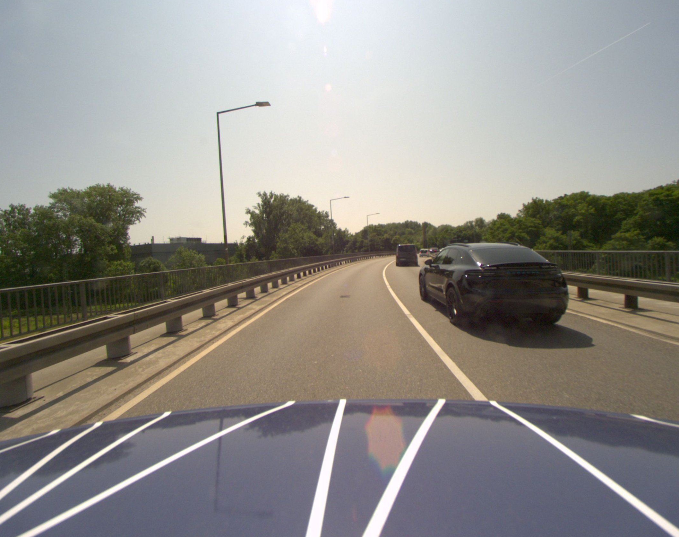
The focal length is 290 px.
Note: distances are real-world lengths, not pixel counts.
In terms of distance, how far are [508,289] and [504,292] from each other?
8cm

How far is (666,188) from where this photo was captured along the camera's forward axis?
72.1 metres

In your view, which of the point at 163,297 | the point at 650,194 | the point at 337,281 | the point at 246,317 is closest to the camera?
the point at 246,317

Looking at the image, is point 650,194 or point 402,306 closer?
point 402,306

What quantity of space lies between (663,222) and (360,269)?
90.8m

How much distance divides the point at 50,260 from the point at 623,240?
456ft

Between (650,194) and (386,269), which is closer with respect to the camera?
(386,269)

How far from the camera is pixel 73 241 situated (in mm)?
76940

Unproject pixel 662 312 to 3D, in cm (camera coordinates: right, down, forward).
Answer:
(692, 93, 623)

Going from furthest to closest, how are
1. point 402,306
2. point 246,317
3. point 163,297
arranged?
point 163,297 → point 402,306 → point 246,317

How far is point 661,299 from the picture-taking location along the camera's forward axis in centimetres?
514

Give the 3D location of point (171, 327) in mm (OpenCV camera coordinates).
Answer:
(-2871, 1000, 5077)

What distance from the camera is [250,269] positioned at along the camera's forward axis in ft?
53.2

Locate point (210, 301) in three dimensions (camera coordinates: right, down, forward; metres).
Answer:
(-2.83, 0.72, 6.48)

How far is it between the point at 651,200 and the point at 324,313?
10409 cm

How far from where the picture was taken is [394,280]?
1533 centimetres

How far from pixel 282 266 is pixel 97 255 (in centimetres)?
8514

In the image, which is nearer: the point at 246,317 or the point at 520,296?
the point at 520,296

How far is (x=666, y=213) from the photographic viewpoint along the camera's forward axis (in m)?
71.9

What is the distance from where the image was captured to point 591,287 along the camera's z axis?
12.6 ft

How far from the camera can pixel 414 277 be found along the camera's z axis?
16.5 m

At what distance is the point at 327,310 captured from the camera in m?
8.49

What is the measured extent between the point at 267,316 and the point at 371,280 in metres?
9.04
